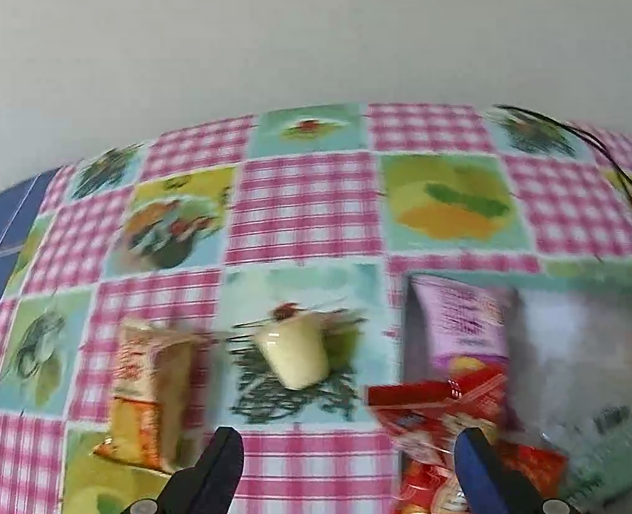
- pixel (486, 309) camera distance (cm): 19.7
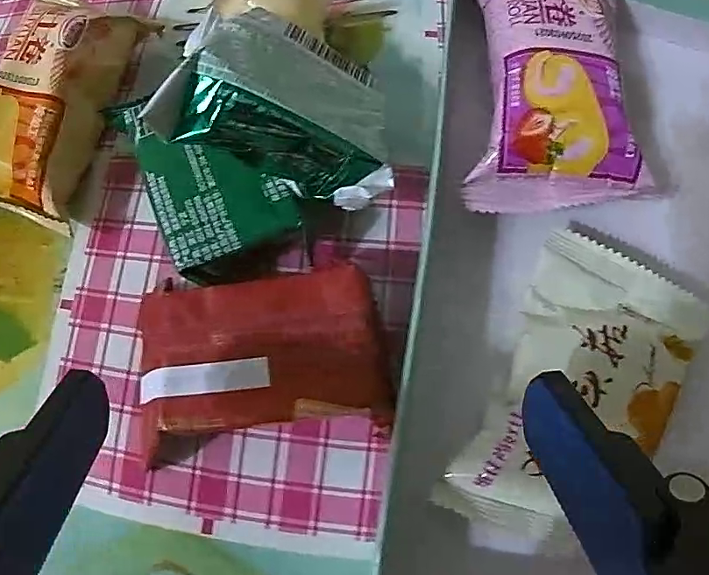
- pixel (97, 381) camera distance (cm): 10.2
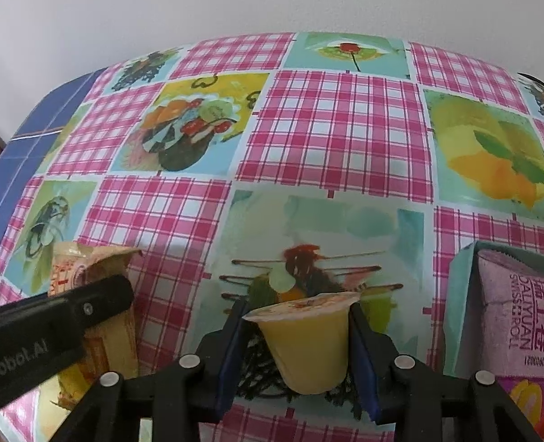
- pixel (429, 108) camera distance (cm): 17.3
